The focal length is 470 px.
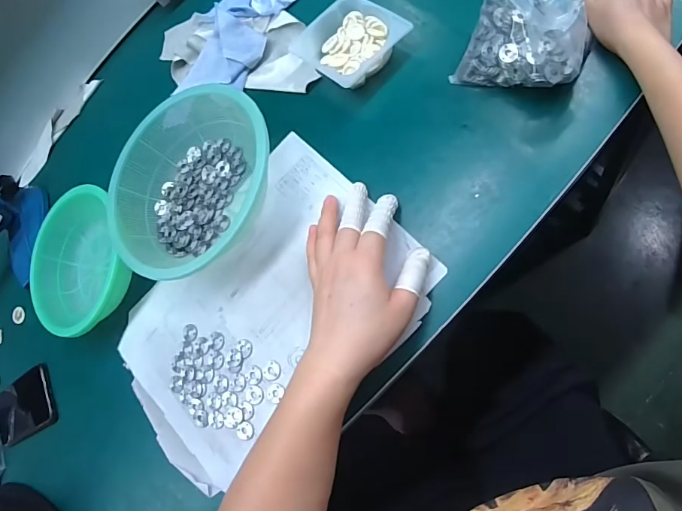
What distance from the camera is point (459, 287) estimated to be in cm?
36.0

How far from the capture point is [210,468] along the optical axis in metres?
0.394

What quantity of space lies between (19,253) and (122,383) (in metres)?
0.273

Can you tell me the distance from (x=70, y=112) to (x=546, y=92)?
0.642m

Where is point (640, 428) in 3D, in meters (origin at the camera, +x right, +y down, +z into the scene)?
(0.689, 0.415, 0.866)

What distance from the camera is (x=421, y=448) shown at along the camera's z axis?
2.132ft

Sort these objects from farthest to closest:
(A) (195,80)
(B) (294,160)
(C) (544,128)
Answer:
(A) (195,80)
(B) (294,160)
(C) (544,128)

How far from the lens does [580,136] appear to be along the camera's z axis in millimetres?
356

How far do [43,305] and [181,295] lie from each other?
18.6cm

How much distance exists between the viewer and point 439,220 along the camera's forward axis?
378 mm

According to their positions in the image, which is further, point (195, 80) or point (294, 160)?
point (195, 80)

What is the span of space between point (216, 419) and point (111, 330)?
168 millimetres

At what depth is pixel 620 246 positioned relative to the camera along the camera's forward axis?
988 millimetres

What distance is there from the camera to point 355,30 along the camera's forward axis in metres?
0.428

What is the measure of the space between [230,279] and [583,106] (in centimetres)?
36.2

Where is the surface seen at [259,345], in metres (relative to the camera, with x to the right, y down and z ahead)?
(-0.074, 0.080, 0.405)

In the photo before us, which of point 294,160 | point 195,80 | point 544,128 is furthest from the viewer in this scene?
point 195,80

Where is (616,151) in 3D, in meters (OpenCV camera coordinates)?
(0.543, -0.207, 0.787)

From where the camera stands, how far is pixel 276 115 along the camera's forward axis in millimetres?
459

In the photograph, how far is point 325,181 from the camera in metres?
0.418

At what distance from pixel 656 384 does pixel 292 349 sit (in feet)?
3.129
